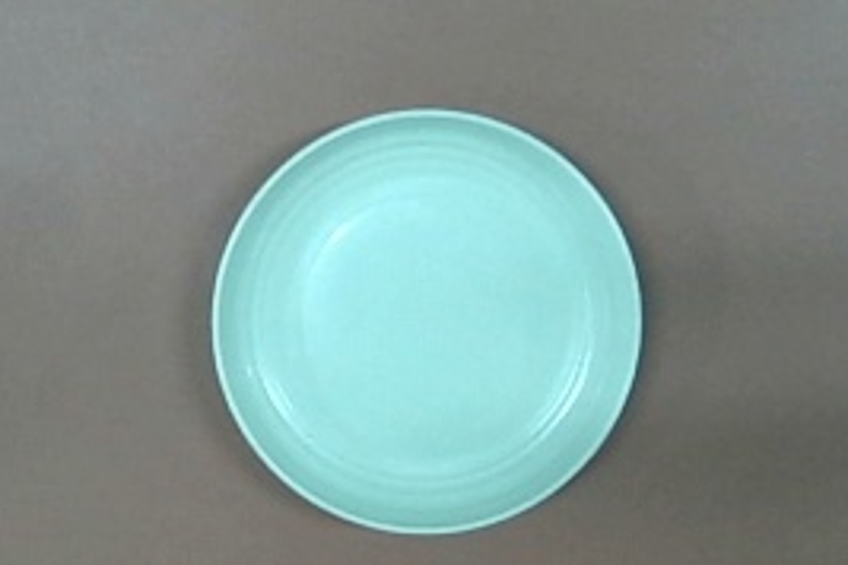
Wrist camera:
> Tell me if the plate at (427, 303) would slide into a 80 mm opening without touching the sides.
No
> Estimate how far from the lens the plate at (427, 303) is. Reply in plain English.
The distance between the lens and the plate at (427, 303) is 58.8 cm.
